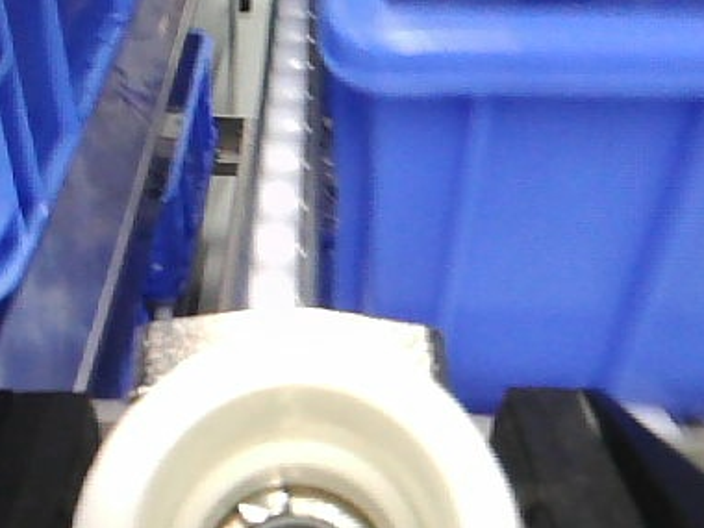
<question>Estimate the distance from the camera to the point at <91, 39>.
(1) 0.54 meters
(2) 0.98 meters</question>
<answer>1</answer>
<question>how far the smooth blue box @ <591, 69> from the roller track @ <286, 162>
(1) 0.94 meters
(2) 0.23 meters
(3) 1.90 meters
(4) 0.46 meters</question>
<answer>2</answer>
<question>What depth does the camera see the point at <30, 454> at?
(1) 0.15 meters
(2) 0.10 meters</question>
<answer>2</answer>
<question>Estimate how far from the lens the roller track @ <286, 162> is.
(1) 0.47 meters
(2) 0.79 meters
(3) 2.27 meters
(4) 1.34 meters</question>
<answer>1</answer>
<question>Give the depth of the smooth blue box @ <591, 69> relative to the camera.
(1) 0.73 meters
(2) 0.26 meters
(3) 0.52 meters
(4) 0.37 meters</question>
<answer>2</answer>
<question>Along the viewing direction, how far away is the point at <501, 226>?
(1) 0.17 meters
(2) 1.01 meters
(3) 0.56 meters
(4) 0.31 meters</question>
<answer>4</answer>
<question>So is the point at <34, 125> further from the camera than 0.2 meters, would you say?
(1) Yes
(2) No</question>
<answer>1</answer>
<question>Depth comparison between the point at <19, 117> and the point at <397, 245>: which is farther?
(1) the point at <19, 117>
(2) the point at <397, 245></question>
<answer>1</answer>
